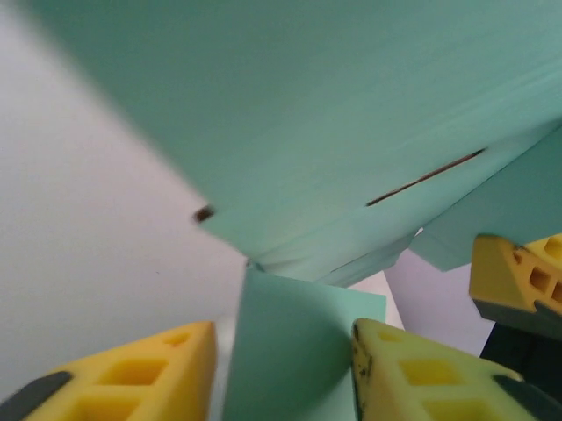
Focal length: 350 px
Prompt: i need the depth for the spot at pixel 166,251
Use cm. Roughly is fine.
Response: 22 cm or so.

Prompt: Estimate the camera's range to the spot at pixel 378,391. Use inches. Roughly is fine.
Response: Maybe 3 in.

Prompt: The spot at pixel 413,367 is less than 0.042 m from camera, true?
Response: nope

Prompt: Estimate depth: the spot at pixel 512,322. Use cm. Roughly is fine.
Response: Maybe 19 cm.

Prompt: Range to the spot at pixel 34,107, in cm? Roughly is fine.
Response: It's about 17 cm away.

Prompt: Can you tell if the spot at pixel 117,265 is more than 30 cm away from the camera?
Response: nope

